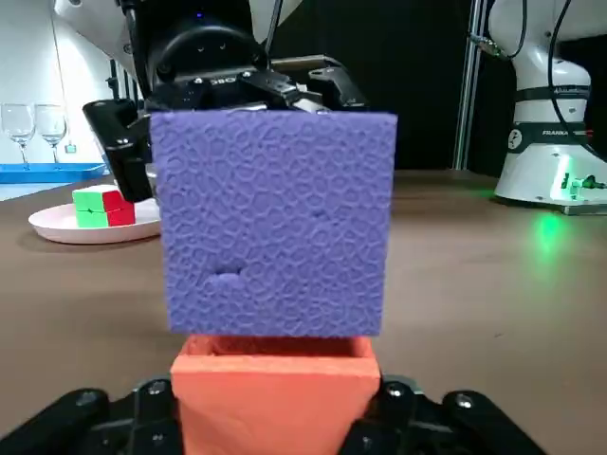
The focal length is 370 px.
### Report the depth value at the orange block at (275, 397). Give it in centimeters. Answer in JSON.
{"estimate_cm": 10.0}

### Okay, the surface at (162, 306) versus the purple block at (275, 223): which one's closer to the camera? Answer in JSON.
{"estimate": "purple block at (275, 223)"}

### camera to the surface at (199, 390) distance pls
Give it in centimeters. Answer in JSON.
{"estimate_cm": 10.0}

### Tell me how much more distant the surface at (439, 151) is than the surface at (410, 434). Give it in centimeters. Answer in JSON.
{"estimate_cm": 126.0}

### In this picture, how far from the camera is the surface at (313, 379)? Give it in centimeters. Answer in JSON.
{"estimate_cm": 9.8}

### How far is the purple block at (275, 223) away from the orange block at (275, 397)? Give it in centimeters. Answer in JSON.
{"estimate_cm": 4.9}

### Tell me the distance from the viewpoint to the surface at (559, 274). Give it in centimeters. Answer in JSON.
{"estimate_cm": 35.2}

